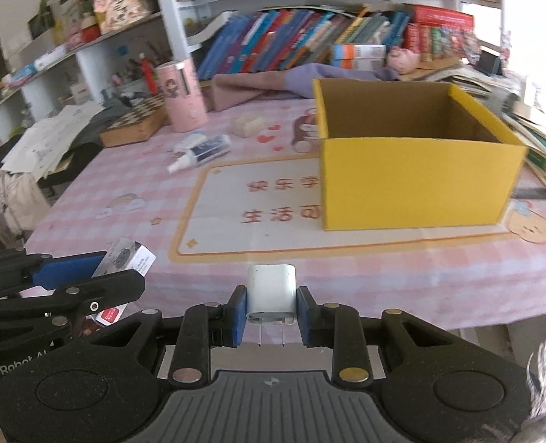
[INFO] depth to the yellow box seen at <416, 186> (centimetres): 27
[INFO] farther target (the surface at <116, 225>, the desk seen at <100, 186>): desk seen at <100, 186>
[INFO] nearest pick (the surface at <251, 19>, the surface at <448, 65>): surface at <448, 65>
[INFO] the desk seen at <100, 186> → the yellow box seen at <416, 186> length (centimetres): 56
[INFO] deeper object, the surface at <413, 203> vs the surface at <337, 61>: surface at <337, 61>
[INFO] distance camera to the surface at <197, 69> (centimetres): 78
[INFO] the surface at <103, 236> distance from lens (centimetres): 38
[INFO] the surface at <103, 236> / the surface at <448, 65> distance (centimetres): 85
